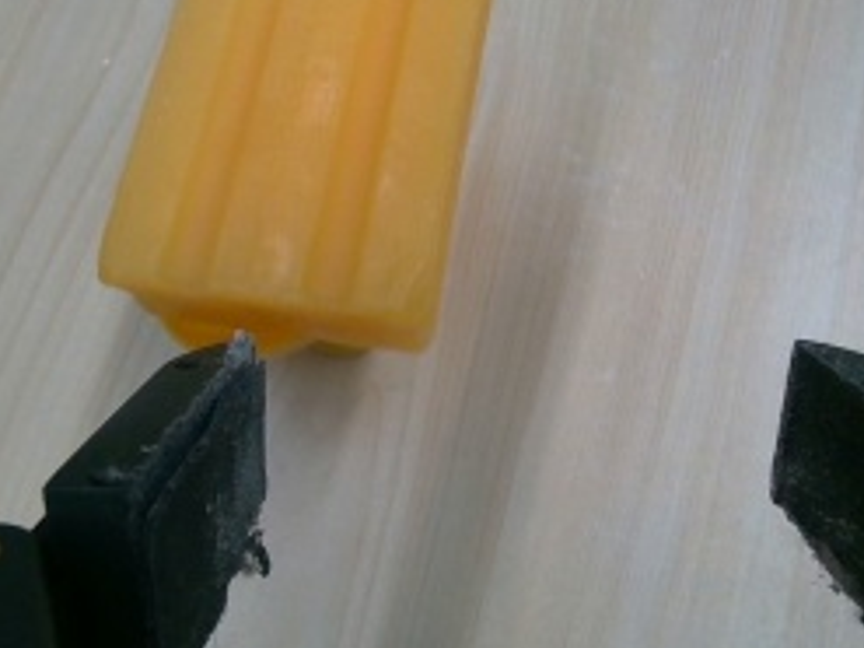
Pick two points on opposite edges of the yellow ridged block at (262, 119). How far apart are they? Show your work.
Real size: about 7.0 cm
Edges: (148, 100), (458, 152)
Apparent size = sqrt((458 - 148)^2 + (152 - 100)^2) = 314 px
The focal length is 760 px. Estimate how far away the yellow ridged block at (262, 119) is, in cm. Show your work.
Depth = focal length * real size / apparent size = 760 * 7.0 / 314 = 16.9 cm
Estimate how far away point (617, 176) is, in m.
0.25
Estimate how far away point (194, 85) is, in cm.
16.8
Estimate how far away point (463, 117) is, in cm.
16.7
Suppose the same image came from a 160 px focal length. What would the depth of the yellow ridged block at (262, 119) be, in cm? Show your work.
Depth = focal length * real size / apparent size = 160 * 7.0 / 314 = 3.6 cm
